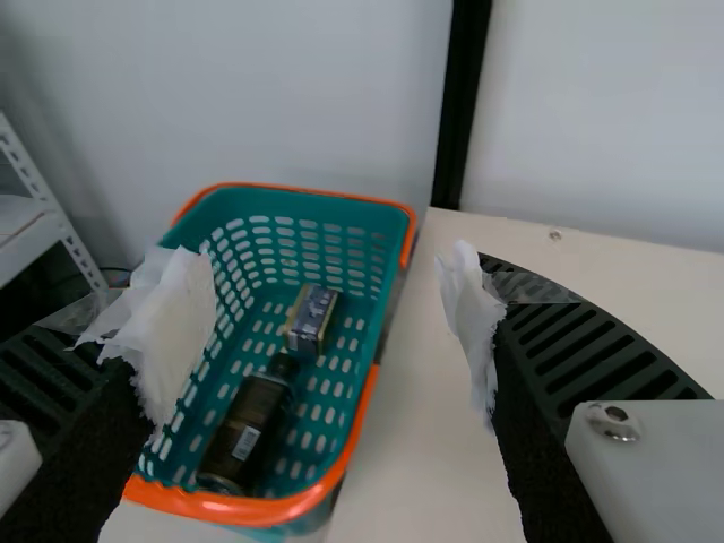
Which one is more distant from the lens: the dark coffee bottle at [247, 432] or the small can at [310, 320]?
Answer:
the small can
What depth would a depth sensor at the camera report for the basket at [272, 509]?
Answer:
~311 millimetres
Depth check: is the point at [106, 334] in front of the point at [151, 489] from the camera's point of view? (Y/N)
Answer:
Y
